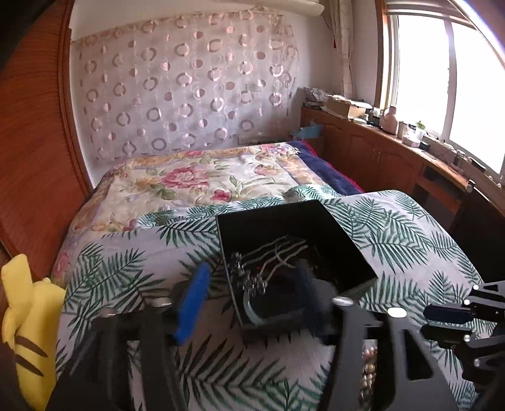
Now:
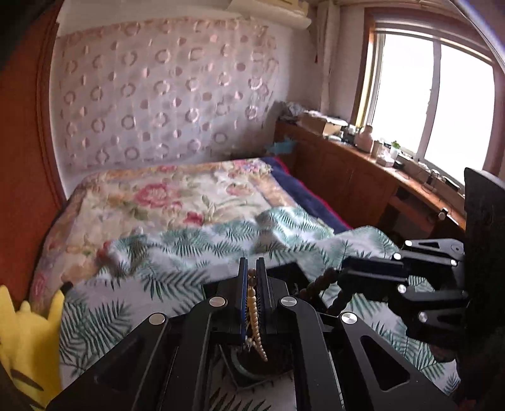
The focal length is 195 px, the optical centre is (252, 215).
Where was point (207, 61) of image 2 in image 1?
[226, 51]
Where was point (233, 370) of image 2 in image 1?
[243, 318]
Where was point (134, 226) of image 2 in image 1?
[161, 205]
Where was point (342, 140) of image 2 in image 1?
[368, 122]
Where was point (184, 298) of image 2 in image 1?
[201, 243]
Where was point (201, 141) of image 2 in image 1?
[228, 130]
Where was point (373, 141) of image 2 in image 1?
[398, 122]
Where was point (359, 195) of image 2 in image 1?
[388, 176]
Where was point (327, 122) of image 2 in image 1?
[351, 105]
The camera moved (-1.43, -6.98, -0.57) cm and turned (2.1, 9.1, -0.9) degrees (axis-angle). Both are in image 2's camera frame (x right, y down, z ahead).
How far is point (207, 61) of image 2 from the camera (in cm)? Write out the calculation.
Same point in image 1: (226, 51)
Lens distortion: too large to triangulate
Estimated depth ≈ 136.0 cm
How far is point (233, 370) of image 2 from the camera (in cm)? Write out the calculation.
Same point in image 1: (243, 318)
Lens distortion: too large to triangulate
Estimated depth ≈ 16.5 cm
